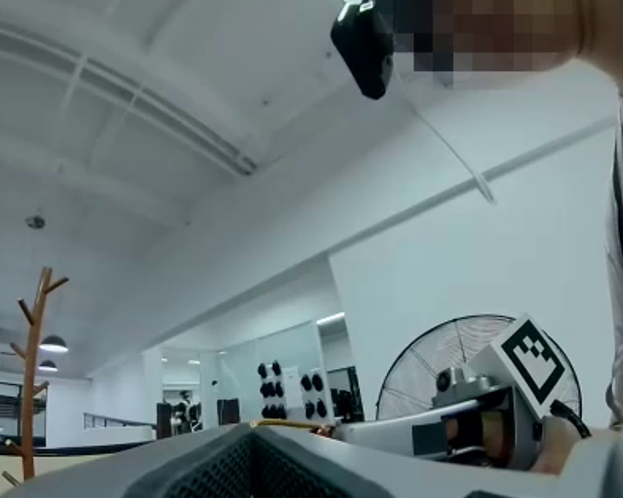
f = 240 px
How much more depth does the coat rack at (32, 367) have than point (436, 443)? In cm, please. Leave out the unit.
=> 19
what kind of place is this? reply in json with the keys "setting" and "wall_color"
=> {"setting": "indoor room", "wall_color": "white"}
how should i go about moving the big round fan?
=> hold it by its stand or frame with it switched off, and keep your fingers out of the wire guard.
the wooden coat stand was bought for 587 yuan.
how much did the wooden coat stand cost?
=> the wooden coat stand cost 587 yuan.
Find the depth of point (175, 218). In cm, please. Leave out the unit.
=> 280
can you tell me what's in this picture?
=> it's a tilted, low-angle view of a white indoor room with a wooden coat stand on the left, a large round fan and a device with a black and white square marker on the right, and part of a person with a blurred-out face at the top.
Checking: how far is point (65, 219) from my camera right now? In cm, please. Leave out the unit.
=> 215
